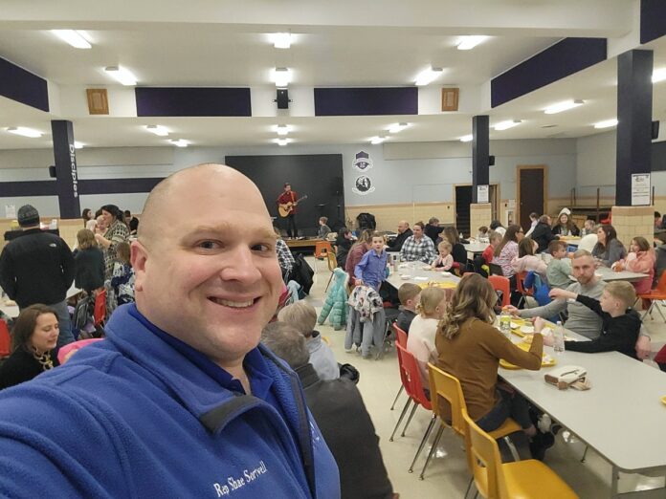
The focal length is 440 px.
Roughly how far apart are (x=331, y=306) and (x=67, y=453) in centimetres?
591

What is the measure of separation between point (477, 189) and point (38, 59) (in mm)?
8184

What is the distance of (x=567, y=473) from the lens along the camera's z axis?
2785 mm

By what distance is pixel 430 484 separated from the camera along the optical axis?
2.80 meters

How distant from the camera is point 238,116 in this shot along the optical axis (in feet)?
27.6

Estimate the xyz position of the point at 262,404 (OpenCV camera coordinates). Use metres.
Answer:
(-0.12, 0.26, 0.73)

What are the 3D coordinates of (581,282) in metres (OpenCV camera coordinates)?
(2.06, 0.27, 3.66)

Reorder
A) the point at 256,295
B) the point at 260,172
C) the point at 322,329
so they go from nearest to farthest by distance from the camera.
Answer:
the point at 256,295 → the point at 322,329 → the point at 260,172

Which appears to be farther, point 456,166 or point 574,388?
point 456,166

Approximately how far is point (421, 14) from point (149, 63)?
4205mm

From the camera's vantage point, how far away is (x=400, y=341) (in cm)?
353

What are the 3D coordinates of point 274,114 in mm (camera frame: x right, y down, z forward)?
(-1137, -2615, 8539)

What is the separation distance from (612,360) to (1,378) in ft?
11.9

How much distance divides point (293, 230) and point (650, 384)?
11.4 meters

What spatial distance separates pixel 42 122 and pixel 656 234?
36.3 feet

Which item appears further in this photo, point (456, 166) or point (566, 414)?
point (456, 166)

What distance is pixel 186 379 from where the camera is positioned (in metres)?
0.67

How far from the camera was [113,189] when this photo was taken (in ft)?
44.5

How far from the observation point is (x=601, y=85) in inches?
290

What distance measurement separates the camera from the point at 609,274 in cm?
544

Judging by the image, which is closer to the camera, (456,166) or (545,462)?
(545,462)

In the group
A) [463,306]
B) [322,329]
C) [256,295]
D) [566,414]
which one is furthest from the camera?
[322,329]

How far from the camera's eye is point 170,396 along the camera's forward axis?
64cm
